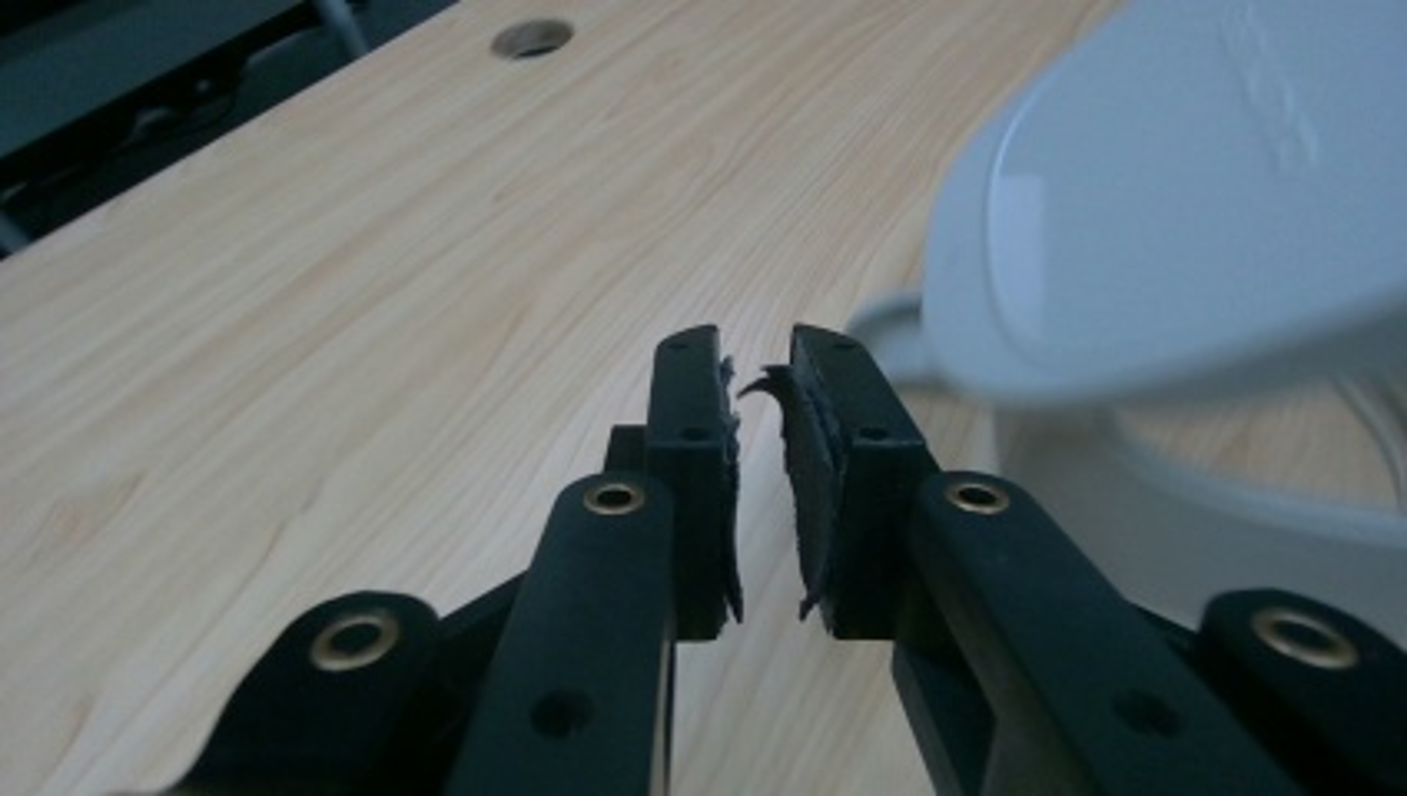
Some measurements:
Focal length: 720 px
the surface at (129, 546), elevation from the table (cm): 0
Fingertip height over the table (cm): 10
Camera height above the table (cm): 19
